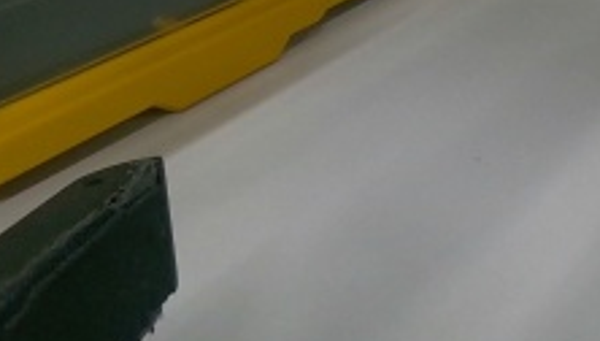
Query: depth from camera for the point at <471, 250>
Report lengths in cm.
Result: 17.7 centimetres
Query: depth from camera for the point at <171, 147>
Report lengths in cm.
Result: 22.5 centimetres
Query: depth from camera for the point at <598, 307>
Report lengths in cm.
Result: 15.7 centimetres
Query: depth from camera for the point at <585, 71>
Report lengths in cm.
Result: 23.4 centimetres
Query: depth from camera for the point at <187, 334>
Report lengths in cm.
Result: 16.9 centimetres
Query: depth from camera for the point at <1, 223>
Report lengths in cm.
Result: 20.7 centimetres
